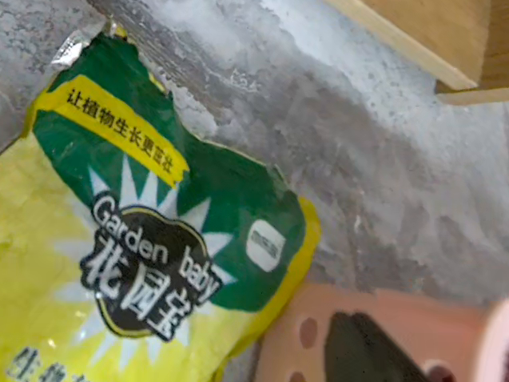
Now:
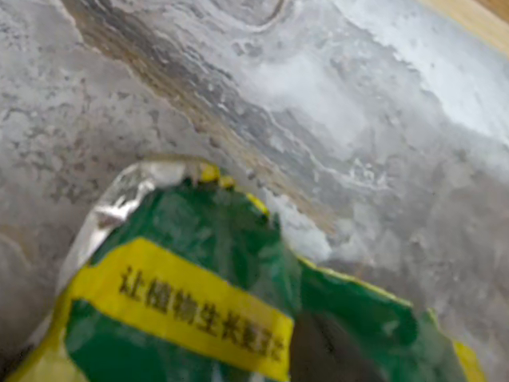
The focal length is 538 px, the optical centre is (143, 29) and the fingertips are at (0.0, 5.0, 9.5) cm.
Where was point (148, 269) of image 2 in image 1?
[84, 92]
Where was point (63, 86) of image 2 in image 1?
[37, 0]
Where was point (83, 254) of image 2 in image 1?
[51, 84]
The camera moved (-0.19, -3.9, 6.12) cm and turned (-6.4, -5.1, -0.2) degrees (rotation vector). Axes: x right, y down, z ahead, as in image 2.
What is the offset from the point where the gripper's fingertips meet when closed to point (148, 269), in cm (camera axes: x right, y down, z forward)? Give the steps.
In image 1: (84, 92)
Lens distortion: small
Corrected for the turn = (84, 92) rotated by (6.4, 5.1, 0.2) degrees = (132, 31)
Disparity in y = 31 - 269 = -238 px
Pixels from centre = 31 - 29 = 2 px
Depth = (focal length * move down - pixels from centre * move ahead) / disparity = (538 * (-3.9) - 2 * 6.12) / (-238) = (-2098.2 - 12.24) / (-238) = -2110.44 / (-238) = 8.9 cm
Right of the camera ~ 0.1 cm
Down from the camera ~ 3.7 cm
From the fingertips = (right, down, depth) - fingertips = (0.1, 3.7, 8.9) - (0.0, 5.0, 9.5) = (0.1, -1.3, -0.6) cm
Between the fingers? maybe
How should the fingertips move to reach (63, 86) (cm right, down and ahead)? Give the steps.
In image 1: (37, 0)
Lens distortion: small
Corrected for the turn = (37, 0) rotated by (6.4, 5.1, 0.2) degrees = (85, -60)
Disparity in y = -60 - 86 = -146 px
Pixels from centre = -60 - 29 = -89 px
Depth = (focal length * move down - pixels from centre * move ahead) / disparity = (538 * (-3.9) - (-89) * 6.12) / (-146) = (-2098.2 - (-544.68)) / (-146) = -1553.52 / (-146) = 10.6 cm
Right of the camera = (x - centre x) * depth / focal length = (63 - 143) * 10.6 / 538 = -1.6 cm
Down from the camera = (y - centre y) * depth / focal length = (86 - 29) * 10.6 / 538 = 1.1 cm
From the fingertips = (right, down, depth) - fingertips = (-1.6, 1.1, 10.6) - (0.0, 5.0, 9.5) = (-1.6, -3.9, 1.1) cm
Between the fingers? no
